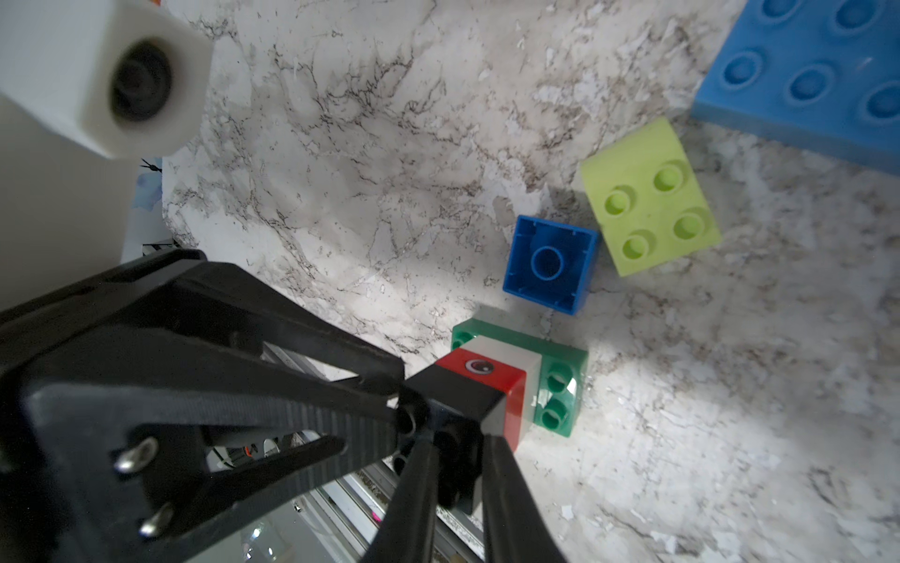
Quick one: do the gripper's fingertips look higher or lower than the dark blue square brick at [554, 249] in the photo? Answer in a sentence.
In the photo, the gripper's fingertips appear lower than the dark blue square brick at [554, 249].
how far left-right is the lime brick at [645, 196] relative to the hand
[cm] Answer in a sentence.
Compared with the fingertips, the lime brick at [645, 196] sits off to the side by 6.6 centimetres to the right.
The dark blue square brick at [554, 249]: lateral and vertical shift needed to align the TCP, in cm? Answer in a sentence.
The planar move that aligns the end effector with the dark blue square brick at [554, 249] is 4.0 centimetres to the right and 4.1 centimetres up.
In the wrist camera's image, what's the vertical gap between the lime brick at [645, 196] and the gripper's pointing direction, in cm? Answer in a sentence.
The TCP, moving up or down in the tool frame to center on the lime brick at [645, 196], needs to go 6.3 centimetres up.
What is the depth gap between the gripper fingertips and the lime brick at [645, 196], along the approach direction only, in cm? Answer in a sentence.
Measured along the approach axis, the fingertips are short of the lime brick at [645, 196] by 4.9 centimetres.
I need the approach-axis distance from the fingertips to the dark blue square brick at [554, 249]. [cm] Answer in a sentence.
Along the gripper's pointing direction, the dark blue square brick at [554, 249] lies ahead of the fingertips by 5.7 centimetres.
